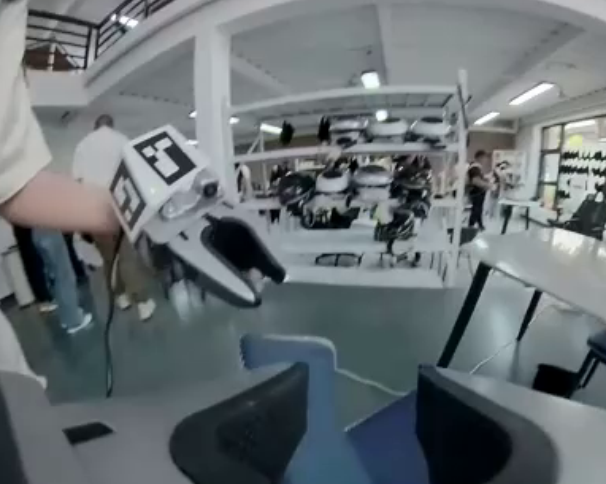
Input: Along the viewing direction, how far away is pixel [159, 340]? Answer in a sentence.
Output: From the viewpoint of this photo, pixel [159, 340] is 5.5 feet away.
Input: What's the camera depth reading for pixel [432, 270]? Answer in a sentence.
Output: In camera coordinates, pixel [432, 270] has a depth of 8.3 feet.
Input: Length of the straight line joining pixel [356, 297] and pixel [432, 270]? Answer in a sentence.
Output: distance from pixel [356, 297] to pixel [432, 270] is roughly 4.1 feet
